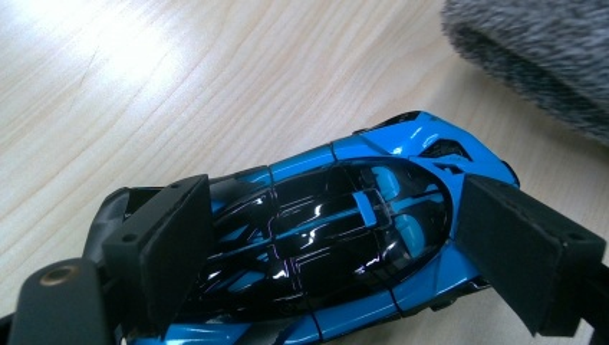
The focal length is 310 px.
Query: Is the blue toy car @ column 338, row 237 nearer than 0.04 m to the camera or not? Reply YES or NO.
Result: NO
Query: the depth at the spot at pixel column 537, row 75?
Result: 0.117 m
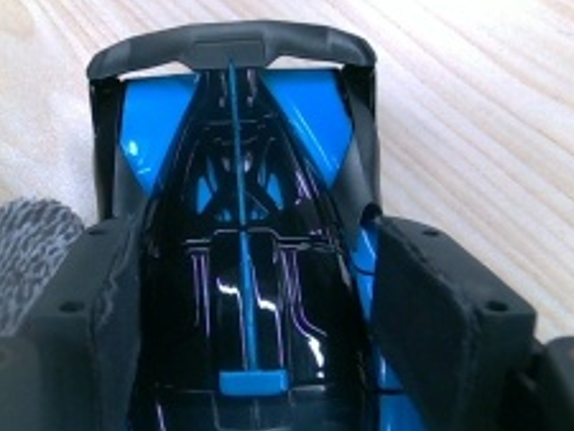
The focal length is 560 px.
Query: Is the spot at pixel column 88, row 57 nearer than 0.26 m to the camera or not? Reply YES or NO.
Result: YES
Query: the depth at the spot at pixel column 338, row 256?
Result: 0.098 m
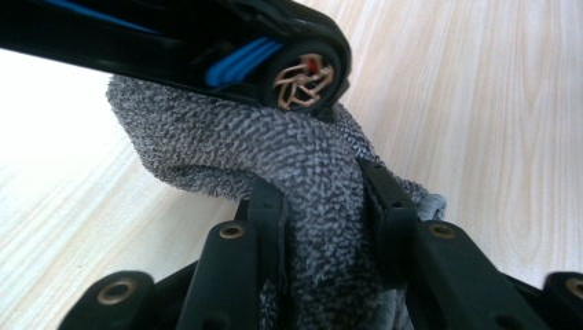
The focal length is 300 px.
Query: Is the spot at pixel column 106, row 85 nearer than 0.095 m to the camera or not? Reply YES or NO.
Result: NO
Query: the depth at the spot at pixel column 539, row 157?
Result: 0.189 m
